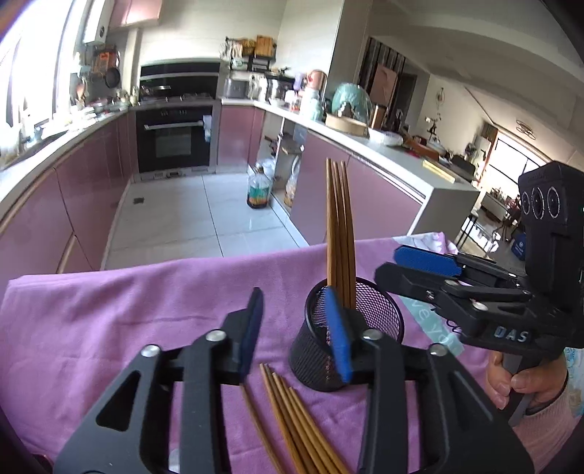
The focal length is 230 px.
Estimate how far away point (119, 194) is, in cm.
145.4
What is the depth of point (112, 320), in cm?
18.7
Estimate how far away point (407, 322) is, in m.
0.281
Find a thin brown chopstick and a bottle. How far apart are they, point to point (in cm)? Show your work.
Thin brown chopstick: at (252, 410), depth ≈ 16.4 cm
Bottle: at (258, 190), depth ≈ 174.5 cm
Offset in the image plane ≈ 58.3 cm
Depth offset = 174.5 − 16.4 = 158.1 cm
Distance = √(offset in the image plane² + depth offset²) = √(58.3² + 158.1²) = 168.5 cm
